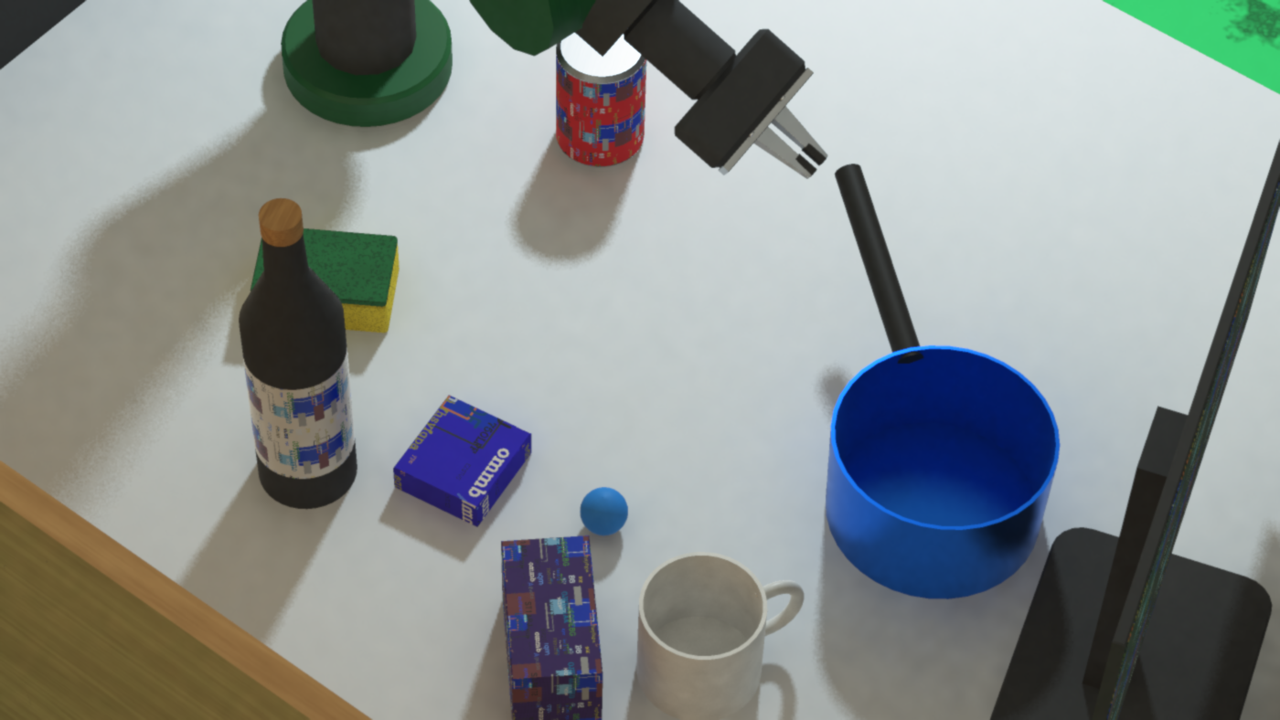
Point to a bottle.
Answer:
(297,371)

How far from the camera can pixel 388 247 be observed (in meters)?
2.46

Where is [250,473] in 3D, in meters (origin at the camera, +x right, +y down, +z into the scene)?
(-0.299, 0.087, 2.374)

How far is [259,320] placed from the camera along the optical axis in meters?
2.20

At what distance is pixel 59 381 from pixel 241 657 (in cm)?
81.7

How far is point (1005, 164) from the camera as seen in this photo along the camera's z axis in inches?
101.73

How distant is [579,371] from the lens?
8.008ft

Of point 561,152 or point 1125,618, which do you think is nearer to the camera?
point 1125,618

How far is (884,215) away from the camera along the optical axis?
2547 millimetres

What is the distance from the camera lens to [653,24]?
2121 millimetres

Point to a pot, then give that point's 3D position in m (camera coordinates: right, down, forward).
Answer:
(933, 450), at (0.227, 0.070, 2.396)

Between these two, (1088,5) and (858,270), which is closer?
(858,270)

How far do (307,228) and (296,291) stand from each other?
0.972 ft

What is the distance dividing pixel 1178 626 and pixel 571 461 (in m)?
0.48

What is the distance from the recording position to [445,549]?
7.658 feet

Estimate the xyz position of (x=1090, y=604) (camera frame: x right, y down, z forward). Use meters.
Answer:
(0.335, 0.182, 2.304)

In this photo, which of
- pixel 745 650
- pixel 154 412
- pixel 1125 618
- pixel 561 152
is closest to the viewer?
pixel 1125 618

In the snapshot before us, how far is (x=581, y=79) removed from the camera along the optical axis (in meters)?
2.49

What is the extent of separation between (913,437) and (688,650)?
26.6 cm
